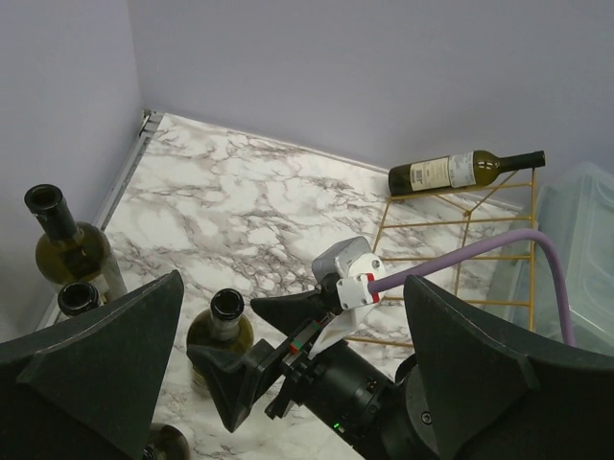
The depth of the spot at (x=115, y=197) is 68.2 cm.
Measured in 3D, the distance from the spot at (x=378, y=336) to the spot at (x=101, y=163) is 57.9 cm.
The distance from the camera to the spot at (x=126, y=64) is 68.5 cm.
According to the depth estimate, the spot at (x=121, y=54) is 65.4 cm from the camera.
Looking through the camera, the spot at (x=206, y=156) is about 77.5 cm away.
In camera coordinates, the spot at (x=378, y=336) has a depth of 66.4 cm.
